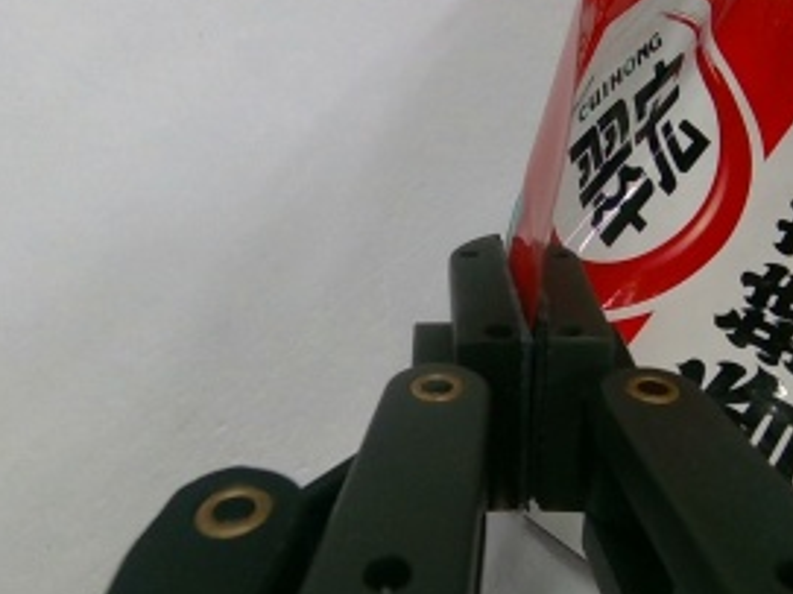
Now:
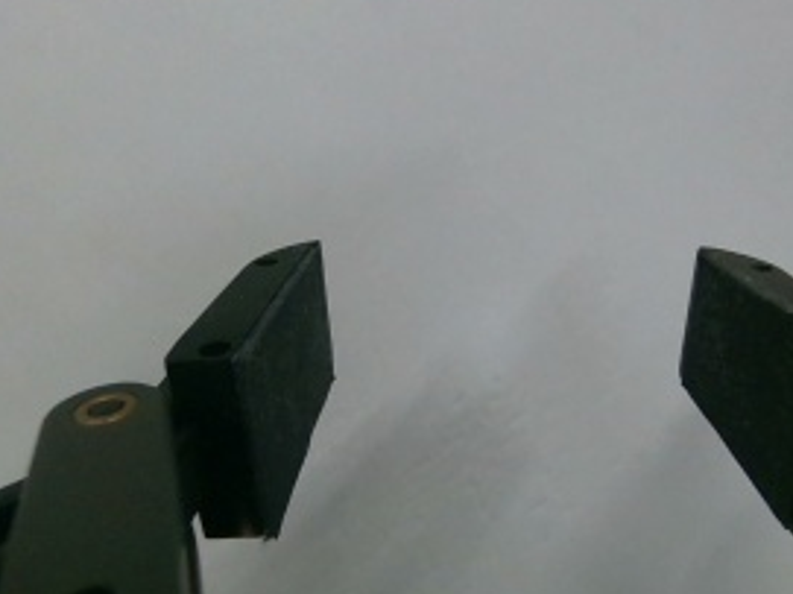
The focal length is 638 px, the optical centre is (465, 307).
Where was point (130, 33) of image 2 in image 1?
out of view
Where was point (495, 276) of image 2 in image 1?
hidden
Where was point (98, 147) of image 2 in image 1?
out of view
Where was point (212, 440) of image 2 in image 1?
on the gripper
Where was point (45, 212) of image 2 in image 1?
out of view
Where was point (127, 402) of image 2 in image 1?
on the gripper
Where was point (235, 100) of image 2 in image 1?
[107, 211]
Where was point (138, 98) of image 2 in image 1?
out of view
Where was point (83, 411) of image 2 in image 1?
on the gripper
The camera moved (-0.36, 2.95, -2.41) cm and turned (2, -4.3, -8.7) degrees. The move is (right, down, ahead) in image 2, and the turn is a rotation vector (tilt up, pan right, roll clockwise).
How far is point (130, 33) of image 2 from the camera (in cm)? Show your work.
Match in image 1: out of view, so can't triangulate
Depth by eye ≈ 19.3 cm
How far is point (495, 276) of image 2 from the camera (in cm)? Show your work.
Match in image 1: hidden, so can't triangulate
Depth by eye ≈ 15.3 cm
